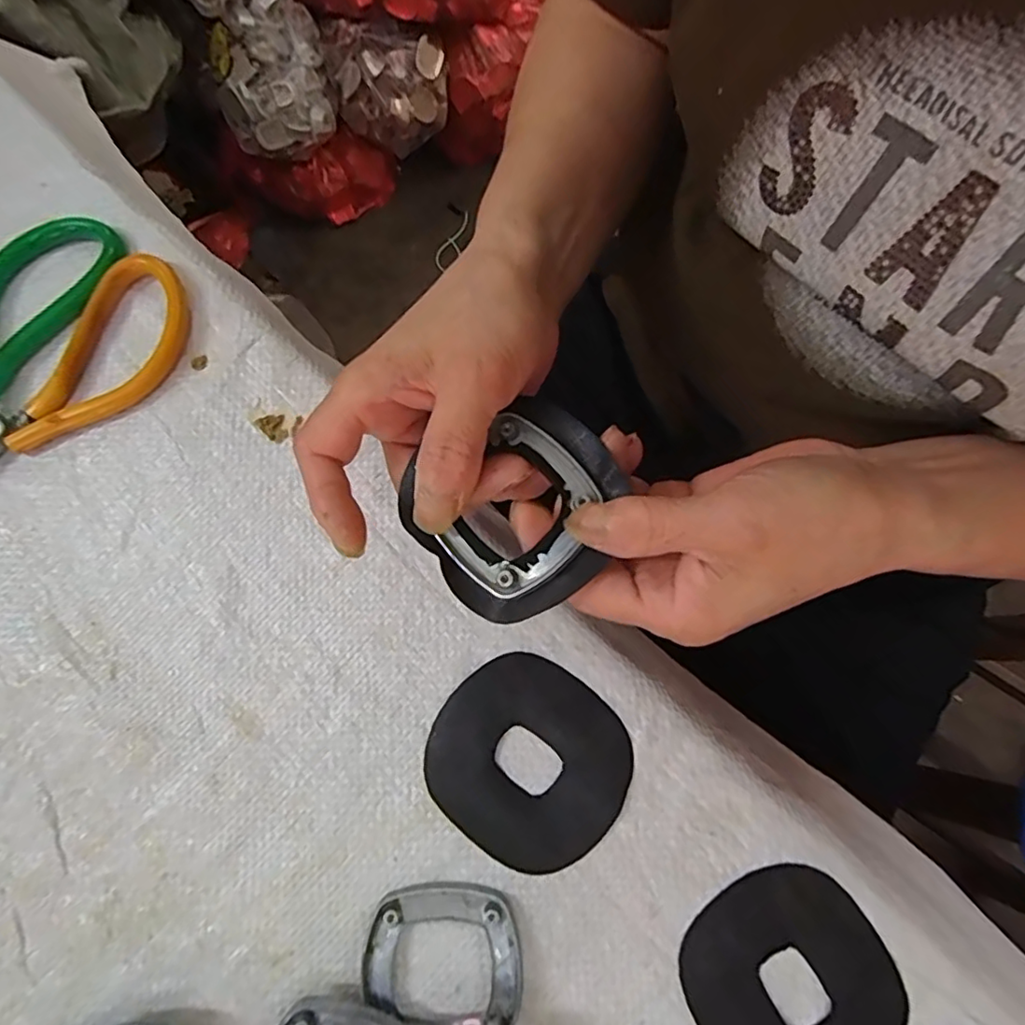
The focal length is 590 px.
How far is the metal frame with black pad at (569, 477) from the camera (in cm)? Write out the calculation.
Edge pixels: (444, 579), (611, 453)
Real size ≈ 7.6 cm
Size in the image = √((611 - 444)² + (579 - 453)²) = 209 px
Distance from the camera = focal length · real size / size in the image = 590 · 7.6 / 209 = 21.5 cm
